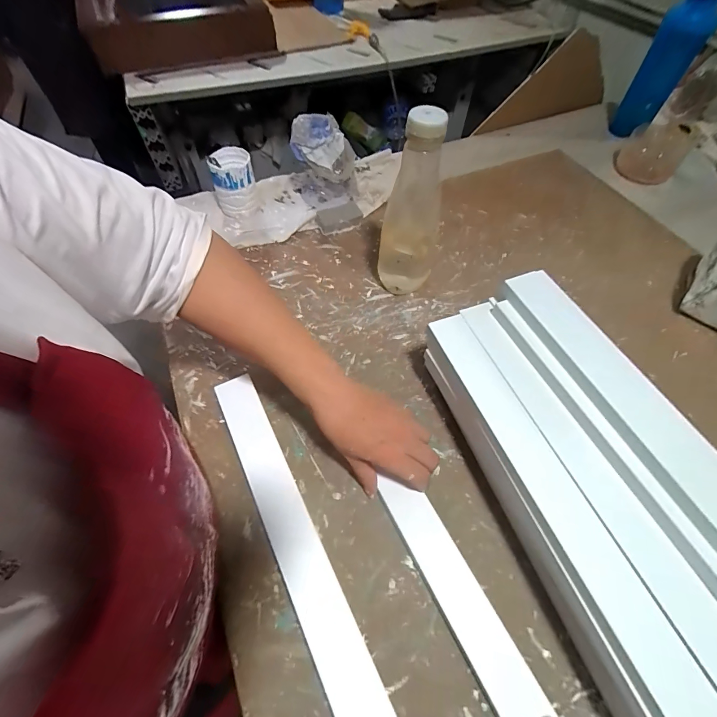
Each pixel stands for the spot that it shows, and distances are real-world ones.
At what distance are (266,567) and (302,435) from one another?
132mm

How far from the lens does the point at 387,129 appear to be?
1474mm

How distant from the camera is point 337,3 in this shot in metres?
1.432

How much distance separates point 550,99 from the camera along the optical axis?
77.0 centimetres

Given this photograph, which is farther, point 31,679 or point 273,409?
point 273,409

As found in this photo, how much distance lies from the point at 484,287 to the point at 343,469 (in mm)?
339

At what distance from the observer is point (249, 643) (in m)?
0.309

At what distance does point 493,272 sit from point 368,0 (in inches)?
65.17

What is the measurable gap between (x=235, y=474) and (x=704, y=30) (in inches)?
39.77

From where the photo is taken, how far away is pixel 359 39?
4.044 ft

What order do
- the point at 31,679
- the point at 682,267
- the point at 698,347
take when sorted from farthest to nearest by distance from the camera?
the point at 682,267, the point at 698,347, the point at 31,679

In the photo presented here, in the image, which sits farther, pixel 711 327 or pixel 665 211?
pixel 665 211

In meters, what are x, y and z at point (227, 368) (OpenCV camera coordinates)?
(-0.165, 0.013, 0.454)

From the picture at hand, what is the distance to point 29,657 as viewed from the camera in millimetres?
129

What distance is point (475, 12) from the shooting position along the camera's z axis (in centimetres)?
126.8

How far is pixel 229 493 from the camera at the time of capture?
1.223ft

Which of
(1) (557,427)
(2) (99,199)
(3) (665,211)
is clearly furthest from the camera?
(3) (665,211)

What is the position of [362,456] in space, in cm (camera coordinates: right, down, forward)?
(0.4, 8.9, 33.0)

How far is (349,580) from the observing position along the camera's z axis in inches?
13.24

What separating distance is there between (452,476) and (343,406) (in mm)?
161

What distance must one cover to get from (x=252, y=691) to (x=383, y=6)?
6.766 ft

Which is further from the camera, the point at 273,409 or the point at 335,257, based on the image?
the point at 335,257

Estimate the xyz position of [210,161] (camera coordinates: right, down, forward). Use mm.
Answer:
(-235, -312, 572)
